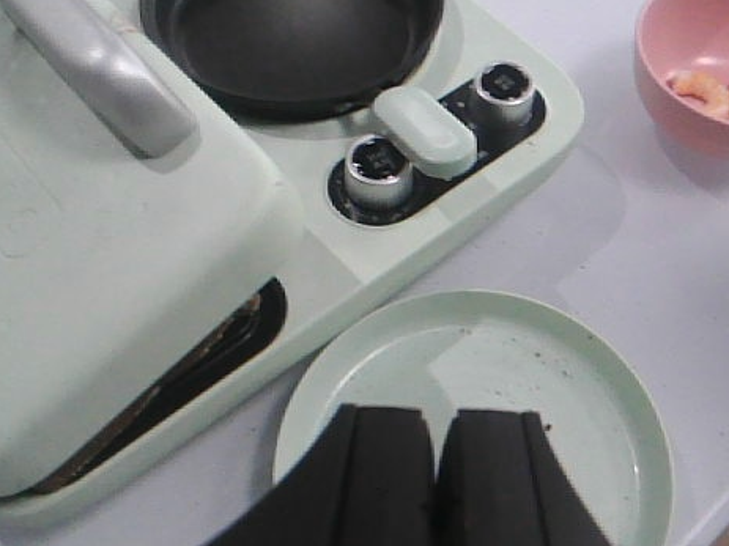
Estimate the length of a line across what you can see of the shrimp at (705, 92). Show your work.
Real span ≈ 3.9 cm
Endpoints: (677, 72), (728, 108)
Span in pixels = √((728 − 677)² + (108 − 72)²) = 62 px
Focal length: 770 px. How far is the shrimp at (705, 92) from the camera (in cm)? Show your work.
Depth = focal length × real span ÷ span in pixels = 770 × 3.9 ÷ 62 = 48.4 cm
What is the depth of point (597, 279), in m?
0.44
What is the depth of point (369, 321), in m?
0.39
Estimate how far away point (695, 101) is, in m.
0.51
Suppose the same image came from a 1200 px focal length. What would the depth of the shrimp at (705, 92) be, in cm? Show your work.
Depth = focal length × real span ÷ span in pixels = 1200 × 3.9 ÷ 62 = 75.5 cm
